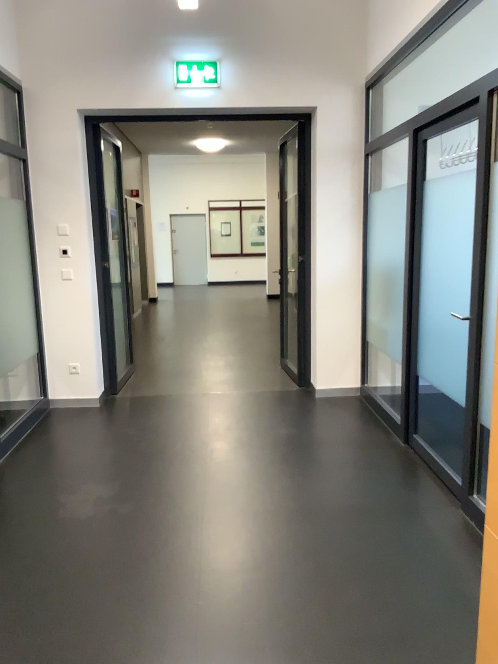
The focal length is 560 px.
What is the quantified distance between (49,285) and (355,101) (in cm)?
295

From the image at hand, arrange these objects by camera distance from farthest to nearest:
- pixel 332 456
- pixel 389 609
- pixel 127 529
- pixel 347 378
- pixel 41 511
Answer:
pixel 347 378 → pixel 332 456 → pixel 41 511 → pixel 127 529 → pixel 389 609

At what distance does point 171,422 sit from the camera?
4.29 m

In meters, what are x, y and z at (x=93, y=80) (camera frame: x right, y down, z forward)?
(-1.23, -1.95, 4.35)

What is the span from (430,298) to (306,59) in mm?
2197

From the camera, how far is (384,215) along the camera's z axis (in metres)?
4.62

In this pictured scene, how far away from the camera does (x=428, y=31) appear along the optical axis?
3.24 m

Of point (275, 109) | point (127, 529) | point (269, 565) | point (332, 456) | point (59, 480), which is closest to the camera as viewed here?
point (269, 565)

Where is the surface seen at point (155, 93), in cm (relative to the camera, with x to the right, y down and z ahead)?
(-75, -188, 442)

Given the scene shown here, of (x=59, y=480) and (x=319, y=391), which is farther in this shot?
(x=319, y=391)

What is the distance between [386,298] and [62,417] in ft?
9.37

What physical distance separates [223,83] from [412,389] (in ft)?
9.20

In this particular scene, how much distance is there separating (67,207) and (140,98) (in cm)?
105

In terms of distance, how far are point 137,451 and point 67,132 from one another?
2572mm

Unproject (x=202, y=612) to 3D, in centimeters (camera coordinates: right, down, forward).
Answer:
(-19, 110, 217)

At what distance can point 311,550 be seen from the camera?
2.58 m

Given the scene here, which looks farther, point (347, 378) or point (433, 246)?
point (347, 378)

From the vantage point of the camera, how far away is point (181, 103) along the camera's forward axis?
4.45 metres

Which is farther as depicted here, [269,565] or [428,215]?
[428,215]

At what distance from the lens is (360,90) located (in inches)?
180

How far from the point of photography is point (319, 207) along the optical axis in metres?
4.65

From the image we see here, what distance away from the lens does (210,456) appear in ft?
12.0

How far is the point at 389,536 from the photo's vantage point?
266 cm
